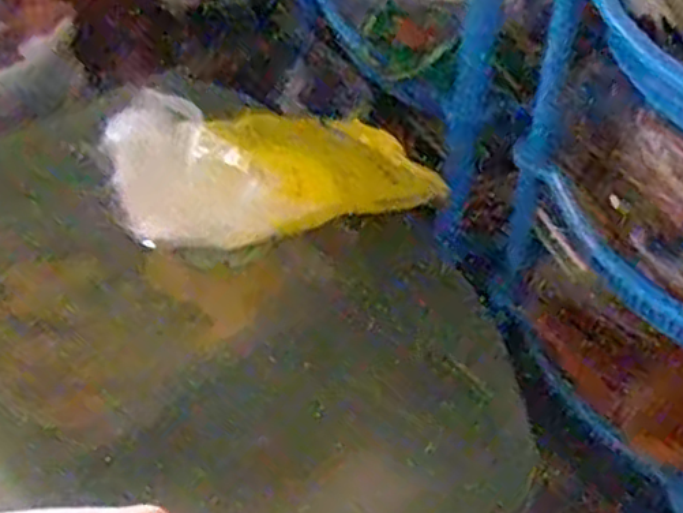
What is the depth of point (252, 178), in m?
0.598
